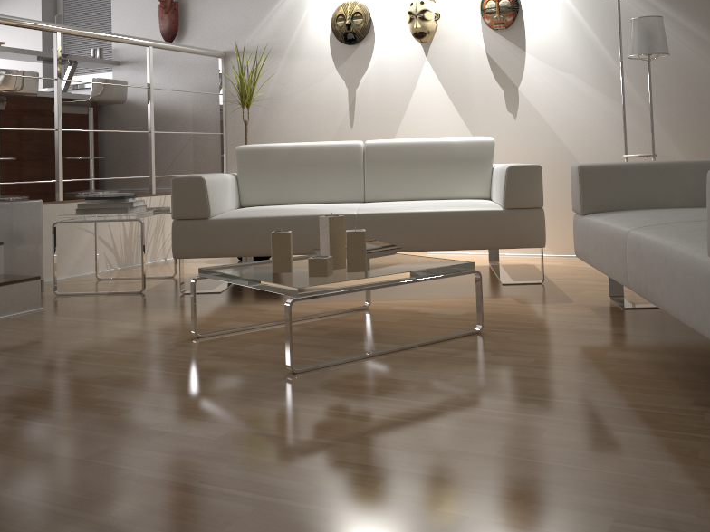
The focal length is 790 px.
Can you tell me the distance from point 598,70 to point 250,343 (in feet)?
9.39

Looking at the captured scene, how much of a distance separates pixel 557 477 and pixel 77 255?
3867 millimetres

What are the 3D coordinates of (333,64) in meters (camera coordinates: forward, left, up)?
(5.46, 0.15, 1.41)

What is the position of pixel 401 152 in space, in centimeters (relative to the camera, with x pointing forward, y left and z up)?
(435, -26, 62)

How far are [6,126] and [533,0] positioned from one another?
3867mm

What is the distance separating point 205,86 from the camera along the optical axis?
604 centimetres

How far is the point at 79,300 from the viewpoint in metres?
3.95

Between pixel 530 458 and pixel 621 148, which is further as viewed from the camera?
pixel 621 148

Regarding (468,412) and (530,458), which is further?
(468,412)

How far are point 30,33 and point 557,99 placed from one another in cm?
481

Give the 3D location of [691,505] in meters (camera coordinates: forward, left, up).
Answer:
(1.46, -0.59, -0.41)

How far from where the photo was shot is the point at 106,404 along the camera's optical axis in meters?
2.23

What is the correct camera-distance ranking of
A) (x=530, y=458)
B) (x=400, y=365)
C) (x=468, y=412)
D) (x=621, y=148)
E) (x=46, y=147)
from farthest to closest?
(x=46, y=147)
(x=621, y=148)
(x=400, y=365)
(x=468, y=412)
(x=530, y=458)

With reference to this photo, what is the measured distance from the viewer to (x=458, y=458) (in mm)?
1726

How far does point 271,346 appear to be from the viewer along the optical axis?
2805 millimetres

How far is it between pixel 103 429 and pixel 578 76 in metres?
3.59

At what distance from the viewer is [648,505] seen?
4.81 ft

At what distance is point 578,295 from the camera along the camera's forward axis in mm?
3520

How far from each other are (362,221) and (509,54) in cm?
180

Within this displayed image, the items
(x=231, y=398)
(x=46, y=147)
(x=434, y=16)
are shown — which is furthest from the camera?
(x=46, y=147)

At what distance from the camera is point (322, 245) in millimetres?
2798

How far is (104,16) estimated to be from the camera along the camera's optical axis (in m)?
6.67

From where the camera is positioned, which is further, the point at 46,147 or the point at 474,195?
the point at 46,147
